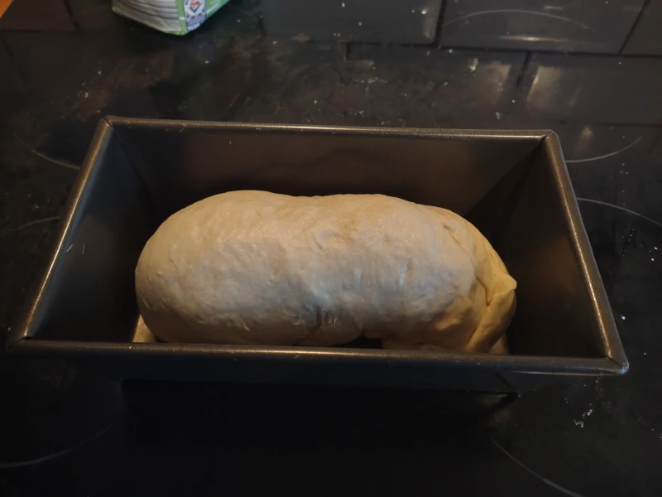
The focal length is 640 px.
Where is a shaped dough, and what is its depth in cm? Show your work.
Location: (321, 274)
Opposite edges: (139, 267), (513, 281)
Apparent size = sqrt((513 - 139)^2 + (281 - 267)^2) = 374 px
Real size ≈ 17.0 cm
Depth = focal length * real size / apparent size = 640 * 17.0 / 374 = 29.1 cm
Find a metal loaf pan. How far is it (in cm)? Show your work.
Location: (323, 167)
Opposite edges: (59, 242), (592, 258)
Apparent size = sqrt((592 - 59)^2 + (258 - 242)^2) = 533 px
Real size ≈ 25.9 cm
Depth = focal length * real size / apparent size = 640 * 25.9 / 533 = 31.1 cm
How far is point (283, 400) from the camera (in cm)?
30.5
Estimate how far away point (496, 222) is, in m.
0.346
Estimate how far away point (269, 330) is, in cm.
29.0
